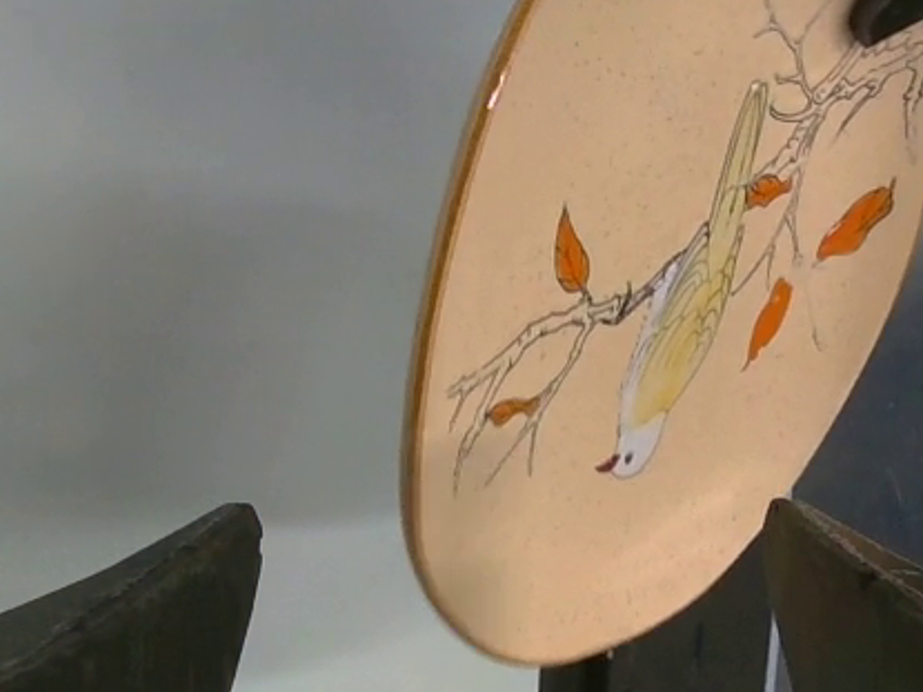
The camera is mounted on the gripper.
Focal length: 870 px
How far are the fingers' ends from the cream floral plate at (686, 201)? Use centimeters. -> 9.5
